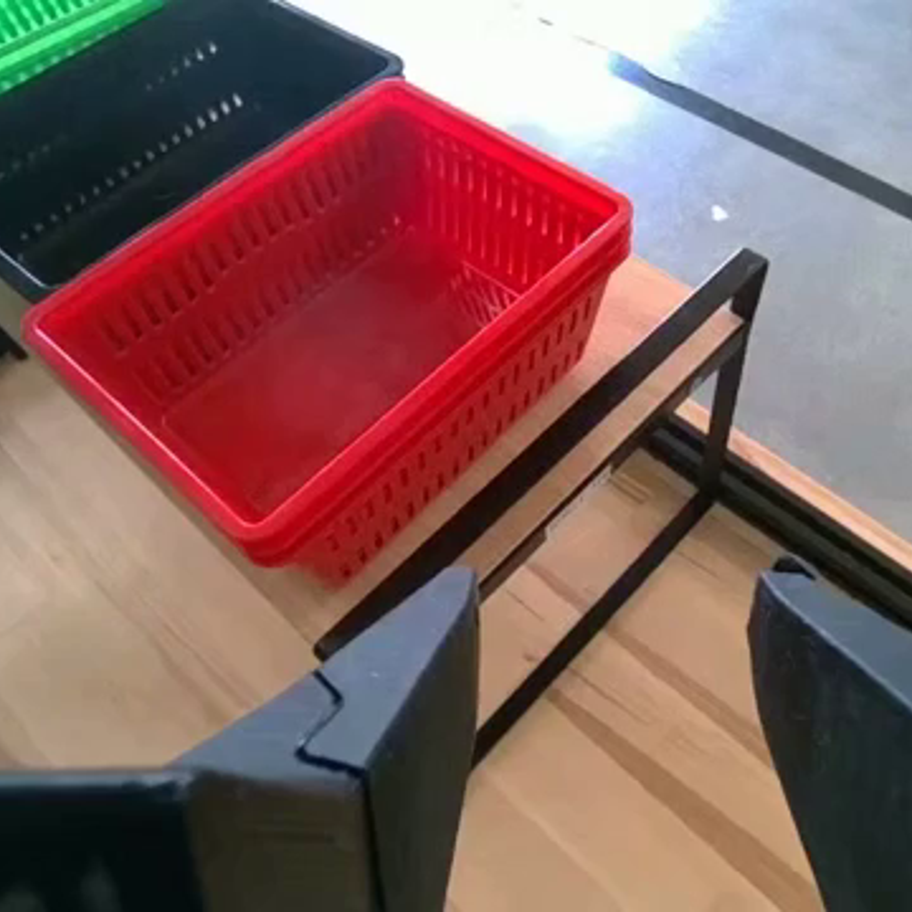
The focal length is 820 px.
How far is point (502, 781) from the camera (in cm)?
37.3
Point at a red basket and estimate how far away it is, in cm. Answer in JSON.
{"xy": [338, 355], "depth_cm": 30.7}
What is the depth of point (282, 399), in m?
0.297
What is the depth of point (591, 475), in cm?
28.3
